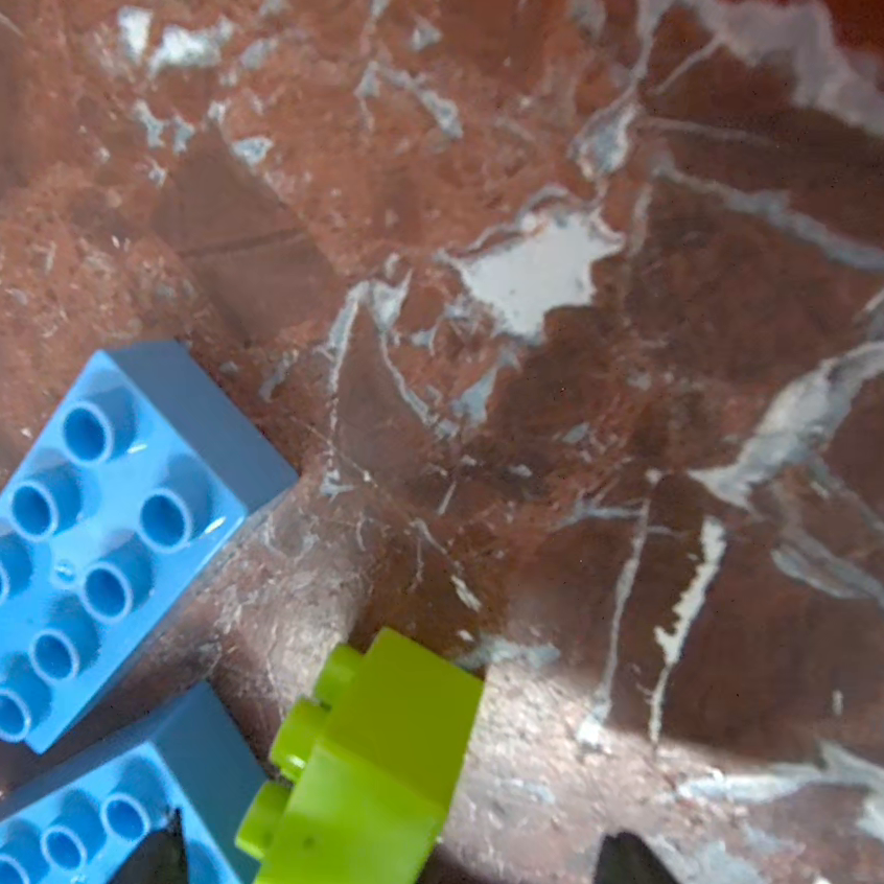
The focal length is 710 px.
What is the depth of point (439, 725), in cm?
10.2
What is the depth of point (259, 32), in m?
0.104
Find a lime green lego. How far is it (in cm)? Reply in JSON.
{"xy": [369, 749], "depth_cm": 9.3}
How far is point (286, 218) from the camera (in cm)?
11.0
